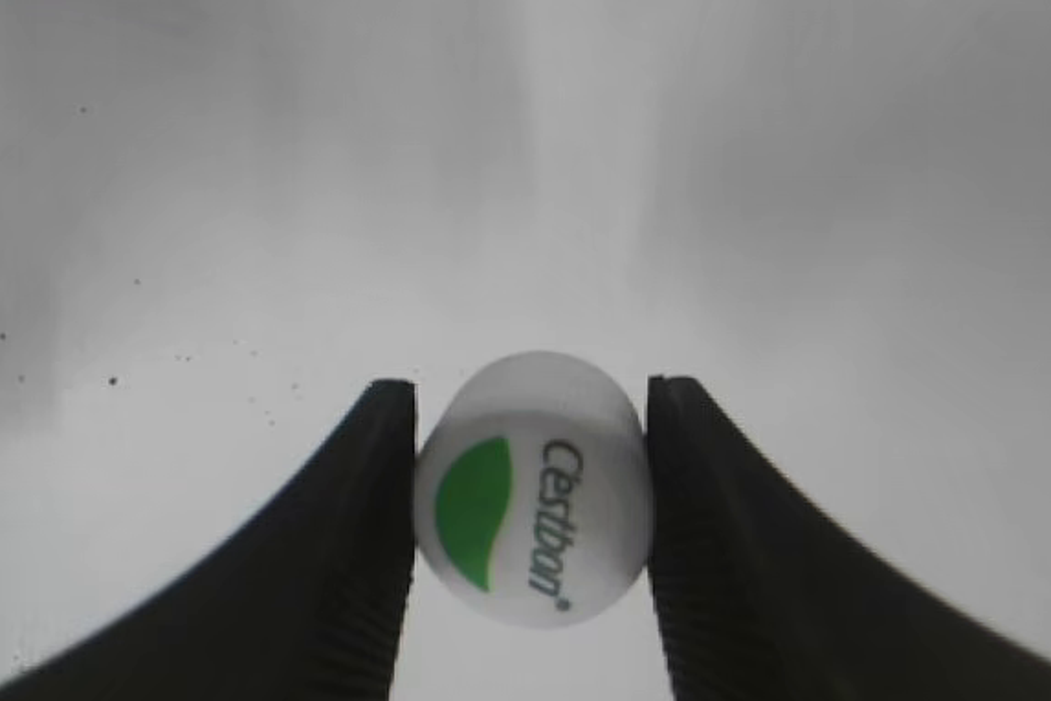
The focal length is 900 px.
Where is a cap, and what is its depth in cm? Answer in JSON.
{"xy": [534, 514], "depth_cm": 10.5}
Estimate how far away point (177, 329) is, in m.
0.172
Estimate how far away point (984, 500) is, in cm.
16.5
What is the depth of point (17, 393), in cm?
17.8
